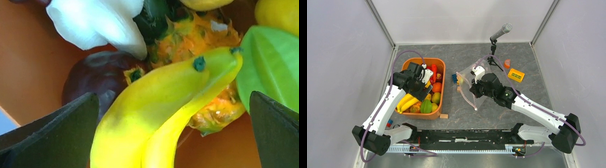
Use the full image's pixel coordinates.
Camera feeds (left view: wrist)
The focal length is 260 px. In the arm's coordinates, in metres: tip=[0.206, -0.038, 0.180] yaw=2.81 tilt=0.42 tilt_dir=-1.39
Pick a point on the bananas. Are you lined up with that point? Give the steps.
Bananas: at (158, 116)
Spot straight below the gripper: (173, 92)
Error right in the image ≈ -0.008 m
Error up in the image ≈ -0.012 m
Image right, in the arm's axes = (cos(yaw), sin(yaw)) = (cos(2.81), sin(2.81)) = (-0.946, 0.326)
Image up, in the arm's axes = (-sin(yaw), cos(yaw)) = (-0.326, -0.946)
Move = error right × image right + error up × image up = -0.008 × (-0.946, 0.326) + (-0.012) × (-0.326, -0.946) = (0.011, 0.009) m
Goal = tip + move = (0.206, -0.038) + (0.011, 0.009) = (0.217, -0.029) m
Length of the move = √(0.011² + 0.009²) = 0.014 m
Lined up (within 0.02 m)? 0.014 < 0.02, so yes
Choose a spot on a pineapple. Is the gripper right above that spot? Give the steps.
Pineapple: at (188, 36)
Spot straight below the gripper: (173, 92)
Error right in the image ≈ -0.005 m (as if seen from straight overhead; perspective puts the point's pixel right of the landing spot)
Error up in the image ≈ 0.002 m
Image right, in the arm's axes = (cos(yaw), sin(yaw)) = (cos(2.81), sin(2.81)) = (-0.946, 0.326)
Image up, in the arm's axes = (-sin(yaw), cos(yaw)) = (-0.326, -0.946)
Move = error right × image right + error up × image up = -0.005 × (-0.946, 0.326) + 0.002 × (-0.326, -0.946) = (0.004, -0.004) m
Goal = tip + move = (0.206, -0.038) + (0.004, -0.004) = (0.210, -0.042) m
Length of the move = √(0.004² + (-0.004)²) = 0.006 m
Lined up (within 0.02 m)? 0.006 < 0.02, so yes
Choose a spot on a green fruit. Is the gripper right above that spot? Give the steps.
Green fruit: at (285, 73)
Spot straight below the gripper: (173, 92)
Error right in the image ≈ 0.067 m
Error up in the image ≈ -0.003 m
Image right, in the arm's axes = (cos(yaw), sin(yaw)) = (cos(2.81), sin(2.81)) = (-0.946, 0.326)
Image up, in the arm's axes = (-sin(yaw), cos(yaw)) = (-0.326, -0.946)
Move = error right × image right + error up × image up = 0.067 × (-0.946, 0.326) + (-0.003) × (-0.326, -0.946) = (-0.062, 0.025) m
Goal = tip + move = (0.206, -0.038) + (-0.062, 0.025) = (0.144, -0.013) m
Length of the move = √((-0.062)² + 0.025²) = 0.067 m
Lined up (within 0.02 m)? 0.067 ≥ 0.02, so no
